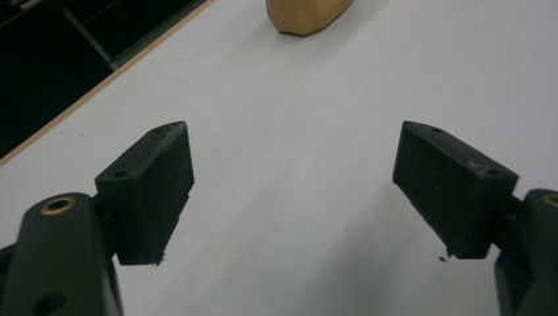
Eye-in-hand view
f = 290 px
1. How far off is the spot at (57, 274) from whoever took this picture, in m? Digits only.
0.051
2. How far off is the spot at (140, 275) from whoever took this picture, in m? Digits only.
0.160
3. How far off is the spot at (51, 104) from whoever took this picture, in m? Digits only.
1.346
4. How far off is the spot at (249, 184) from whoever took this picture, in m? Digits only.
0.174
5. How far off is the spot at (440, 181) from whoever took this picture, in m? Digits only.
0.084
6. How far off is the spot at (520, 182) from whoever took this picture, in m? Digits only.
0.120
